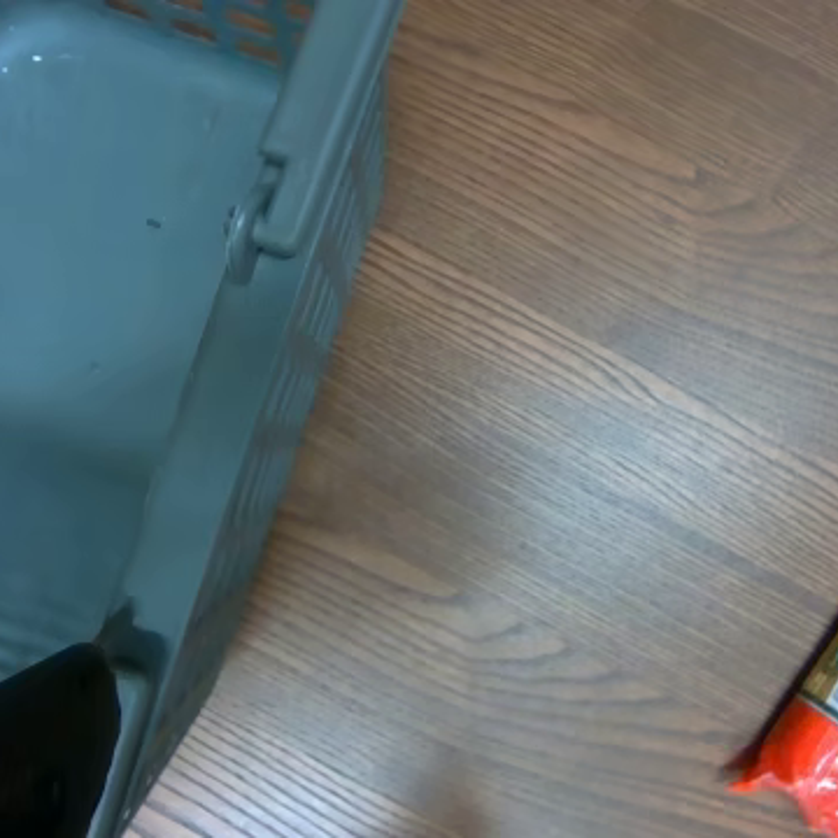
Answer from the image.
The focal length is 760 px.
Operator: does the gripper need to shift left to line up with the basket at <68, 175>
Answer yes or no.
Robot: Yes.
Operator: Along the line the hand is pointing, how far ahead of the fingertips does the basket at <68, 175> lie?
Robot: 35.9 cm.
